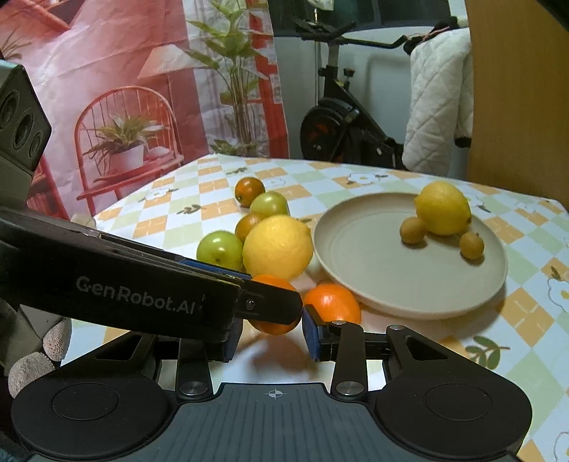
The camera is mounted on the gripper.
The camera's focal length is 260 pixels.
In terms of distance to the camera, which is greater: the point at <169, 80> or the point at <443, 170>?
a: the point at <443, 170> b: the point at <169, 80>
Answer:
b
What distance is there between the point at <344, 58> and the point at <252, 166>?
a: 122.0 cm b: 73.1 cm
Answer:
a
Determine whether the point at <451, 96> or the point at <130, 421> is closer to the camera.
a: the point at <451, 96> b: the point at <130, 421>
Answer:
b
